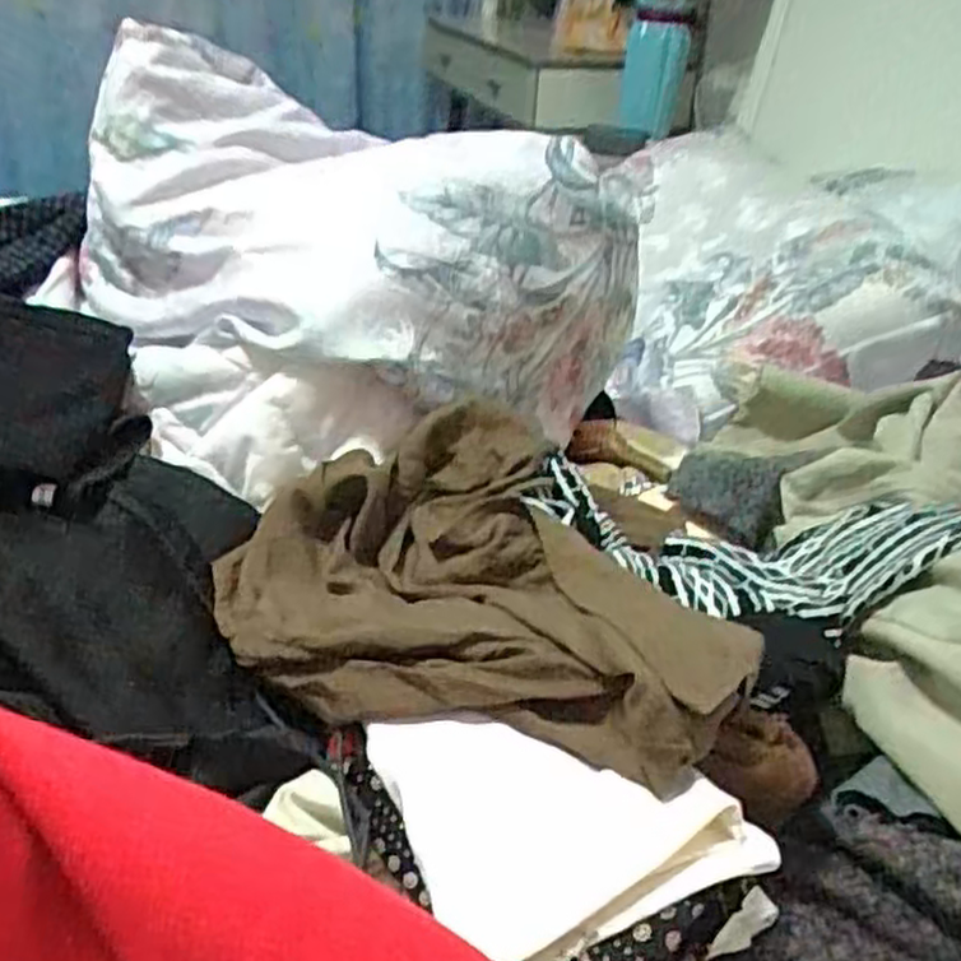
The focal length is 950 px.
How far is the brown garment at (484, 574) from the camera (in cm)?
63.9
